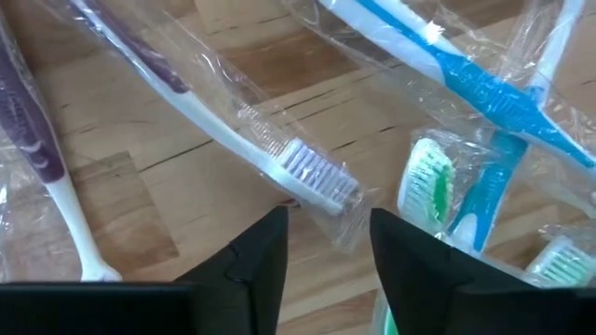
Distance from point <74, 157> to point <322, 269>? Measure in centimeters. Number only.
9.7
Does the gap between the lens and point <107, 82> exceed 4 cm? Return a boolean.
True
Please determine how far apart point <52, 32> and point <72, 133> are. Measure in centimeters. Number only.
3.0
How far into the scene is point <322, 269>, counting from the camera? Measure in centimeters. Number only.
12.0
